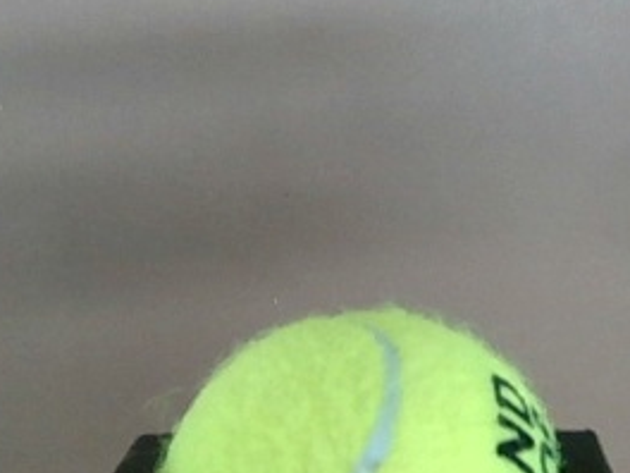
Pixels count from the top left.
depth to the spot at pixel (406, 223) ... 0.51 m
real distance the spot at pixel (383, 156) to the spot at pixel (461, 352) ... 0.37 m
the spot at pixel (533, 22) depth from viewpoint ... 0.47 m
more distant: the spot at pixel (75, 22) or the spot at pixel (461, 352) ... the spot at pixel (75, 22)
camera range to the spot at pixel (56, 376) ... 0.55 m
depth to the spot at pixel (497, 345) ... 0.53 m
the spot at pixel (383, 156) depth estimate ... 0.50 m
